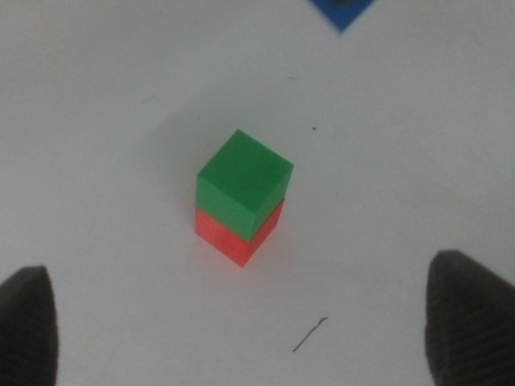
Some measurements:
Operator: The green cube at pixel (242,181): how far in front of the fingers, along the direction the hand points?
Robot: ~0.288 meters
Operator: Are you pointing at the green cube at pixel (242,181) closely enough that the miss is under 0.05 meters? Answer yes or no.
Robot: no
